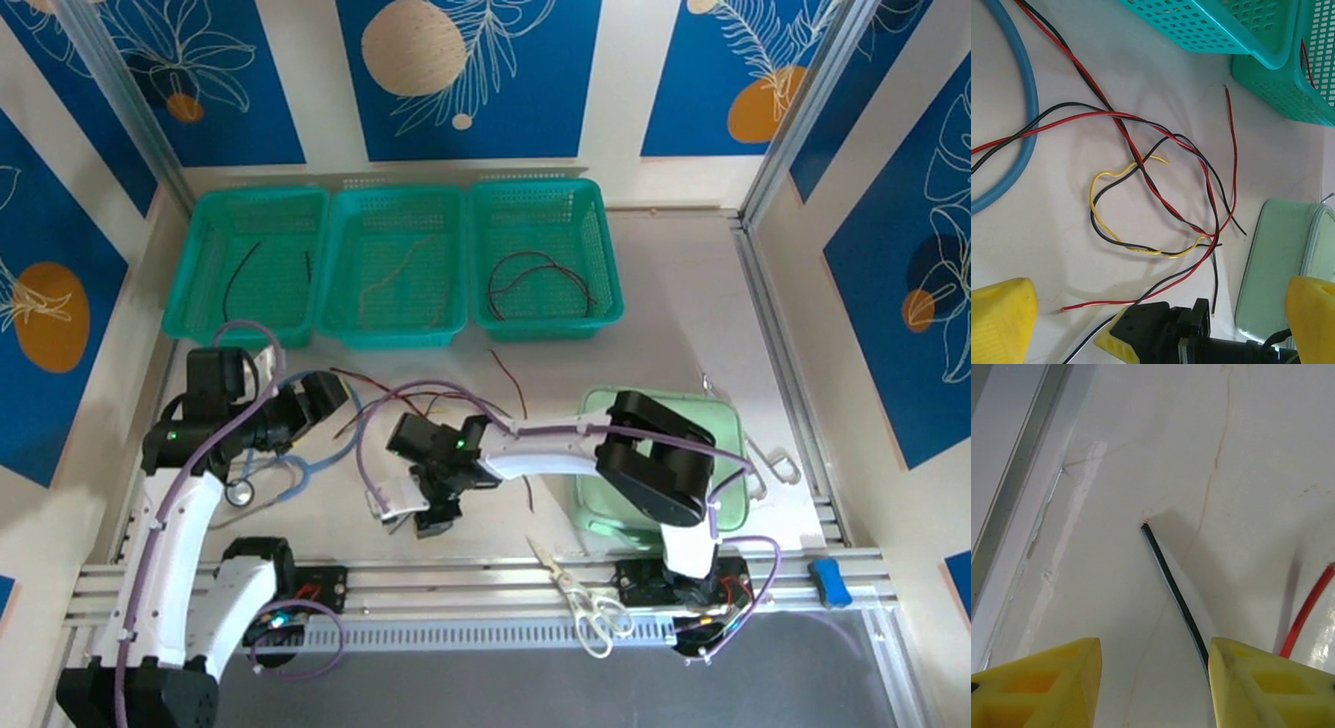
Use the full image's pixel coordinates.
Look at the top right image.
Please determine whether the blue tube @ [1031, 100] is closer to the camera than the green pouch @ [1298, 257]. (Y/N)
Y
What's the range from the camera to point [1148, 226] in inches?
12.7 inches
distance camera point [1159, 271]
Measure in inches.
13.4 inches
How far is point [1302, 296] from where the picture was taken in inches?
3.3 inches
